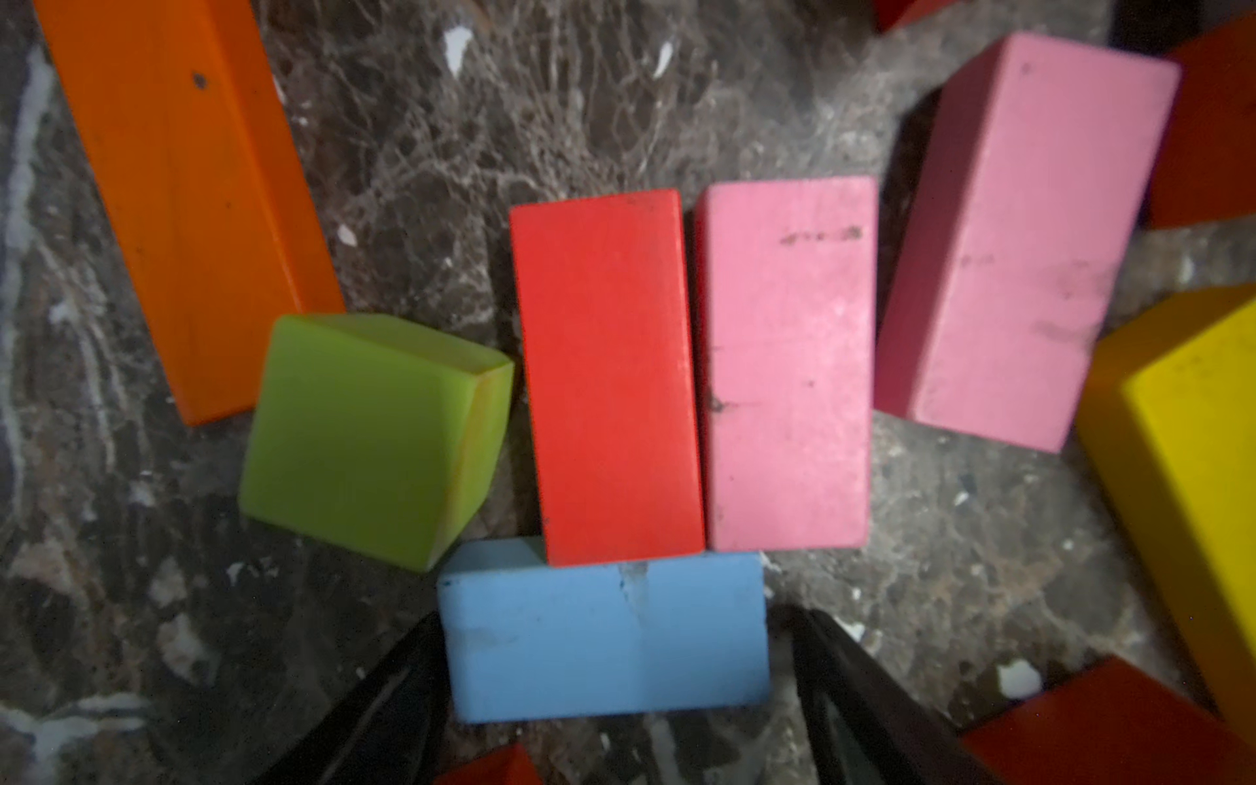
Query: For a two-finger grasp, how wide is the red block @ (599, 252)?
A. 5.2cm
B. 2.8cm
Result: B. 2.8cm
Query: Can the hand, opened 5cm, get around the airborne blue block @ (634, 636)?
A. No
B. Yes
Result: B. Yes
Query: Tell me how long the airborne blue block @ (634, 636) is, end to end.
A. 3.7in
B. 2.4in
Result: B. 2.4in
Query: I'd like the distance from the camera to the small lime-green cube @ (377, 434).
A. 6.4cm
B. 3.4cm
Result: A. 6.4cm
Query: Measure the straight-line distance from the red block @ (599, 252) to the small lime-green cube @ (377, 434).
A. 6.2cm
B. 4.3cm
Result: B. 4.3cm
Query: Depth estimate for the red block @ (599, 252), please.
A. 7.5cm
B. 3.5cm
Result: A. 7.5cm
